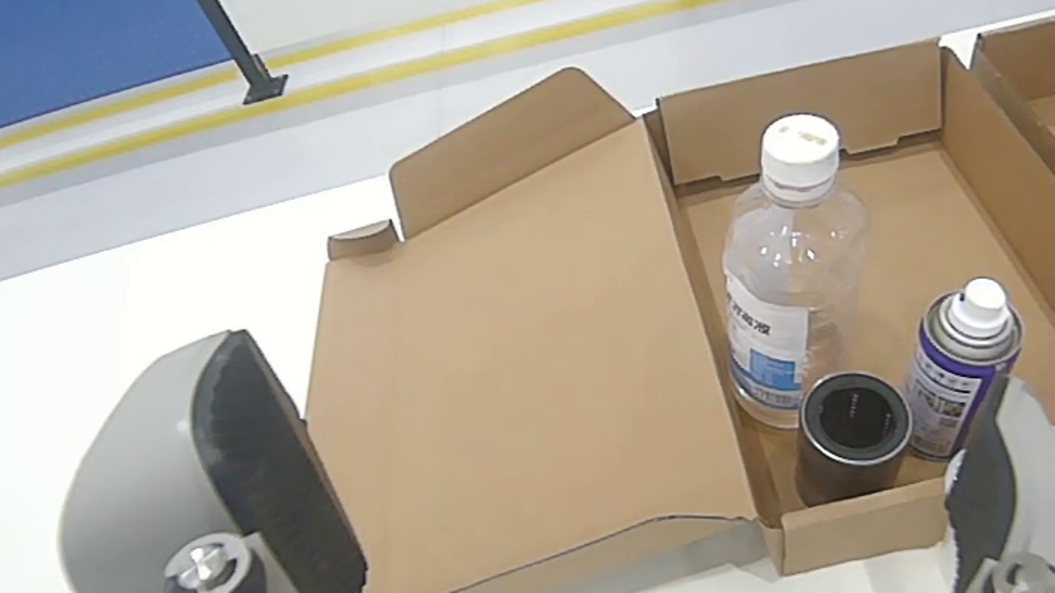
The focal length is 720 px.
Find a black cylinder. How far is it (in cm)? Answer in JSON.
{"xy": [853, 432], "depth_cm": 34.4}
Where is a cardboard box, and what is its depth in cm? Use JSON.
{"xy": [866, 528], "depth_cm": 32.7}
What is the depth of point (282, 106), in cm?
232.6
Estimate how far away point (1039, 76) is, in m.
0.523
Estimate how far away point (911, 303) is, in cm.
44.7
